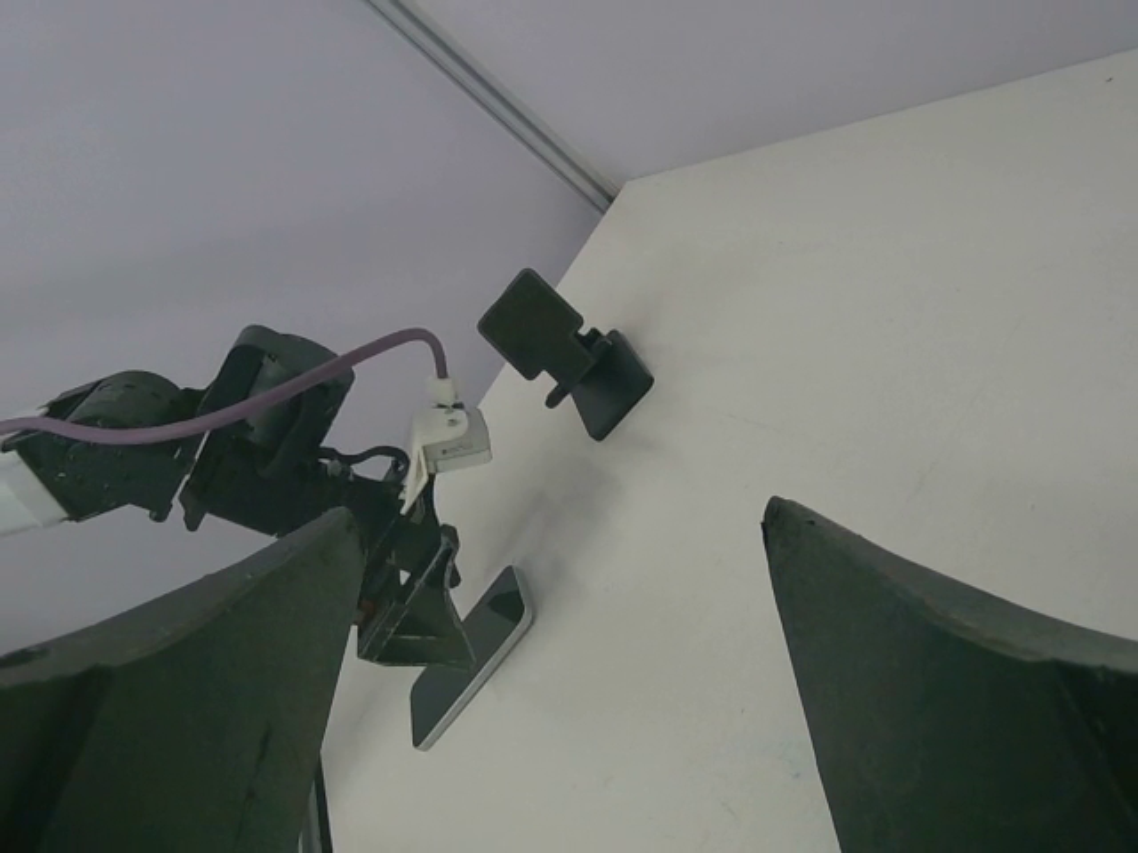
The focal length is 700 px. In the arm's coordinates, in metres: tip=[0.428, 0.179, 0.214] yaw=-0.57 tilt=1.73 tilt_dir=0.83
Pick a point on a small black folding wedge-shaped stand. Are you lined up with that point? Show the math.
Small black folding wedge-shaped stand: pixel (530, 324)
Going straight down, the gripper lands at: (995, 805)
Offset right in the image ≈ -0.140 m
Offset up in the image ≈ 0.387 m
Image right, in the arm's axes = (cos(yaw), sin(yaw)) = (cos(-0.57), sin(-0.57)) = (0.842, -0.540)
Image up, in the arm's axes = (-sin(yaw), cos(yaw)) = (0.540, 0.842)
Move = offset right · image right + offset up · image up = -0.140 · (0.842, -0.540) + 0.387 · (0.540, 0.842) = (0.091, 0.401) m
Goal = tip + move = (0.428, 0.179) + (0.091, 0.401) = (0.519, 0.580) m
Distance to move = √(0.091² + 0.401²) = 0.411 m
Lined up (within 0.02 m)? 0.411 ≥ 0.02, so no
